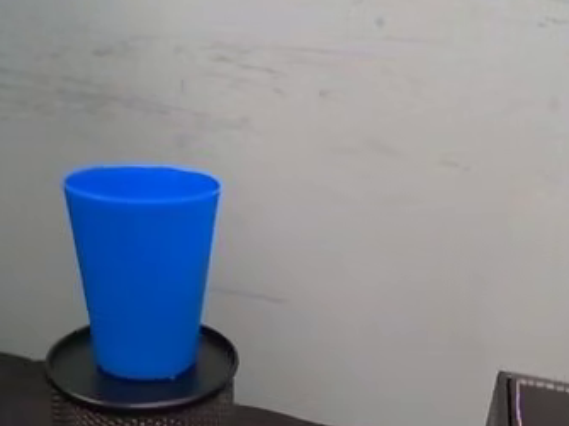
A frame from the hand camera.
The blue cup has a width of 5.0 cm.
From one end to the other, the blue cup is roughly 9.4 cm.
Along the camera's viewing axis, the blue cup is 24.5 cm out.
